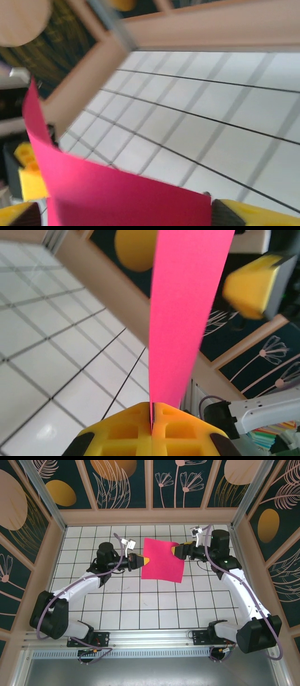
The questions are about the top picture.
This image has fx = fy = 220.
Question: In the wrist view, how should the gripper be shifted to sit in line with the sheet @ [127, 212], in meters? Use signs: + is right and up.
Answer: [+0.001, +0.003]

